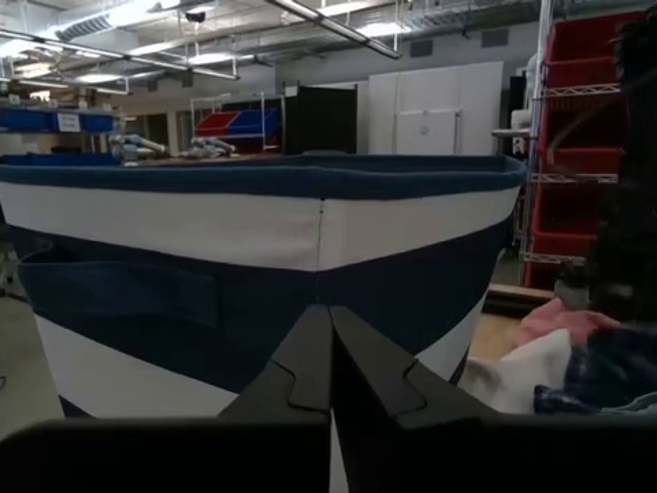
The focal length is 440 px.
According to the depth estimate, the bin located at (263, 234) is 0.17 meters from the camera.
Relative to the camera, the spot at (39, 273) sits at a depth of 0.22 meters.
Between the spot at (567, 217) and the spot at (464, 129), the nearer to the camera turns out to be the spot at (567, 217).
